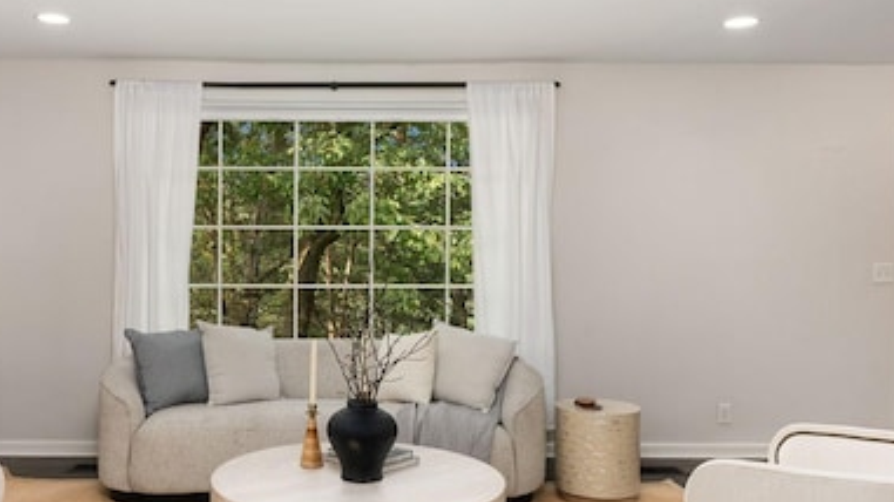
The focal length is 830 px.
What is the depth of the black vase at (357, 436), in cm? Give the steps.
Edges: (362, 399), (362, 484)
True size ≈ 30.3 cm
Size in the image = 484 − 399 = 85 px
Depth = focal length × true size / size in the image = 830 × 30.3 / 85 = 295.9 cm
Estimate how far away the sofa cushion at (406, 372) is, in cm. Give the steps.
Edges: (406, 336), (406, 403)
True size ≈ 35.5 cm
Size in the image = 403 − 336 = 67 px
Depth = focal length × true size / size in the image = 830 × 35.5 / 67 = 439.8 cm
